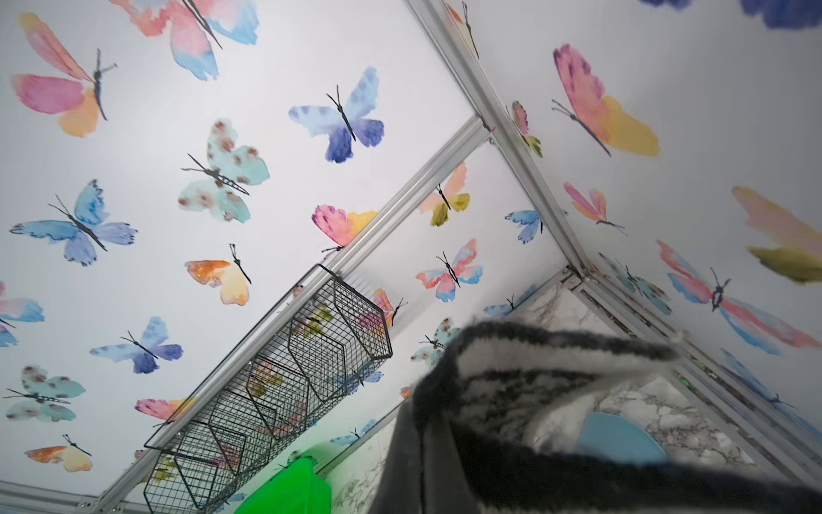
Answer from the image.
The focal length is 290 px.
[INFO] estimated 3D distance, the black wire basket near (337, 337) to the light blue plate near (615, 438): 509 mm.
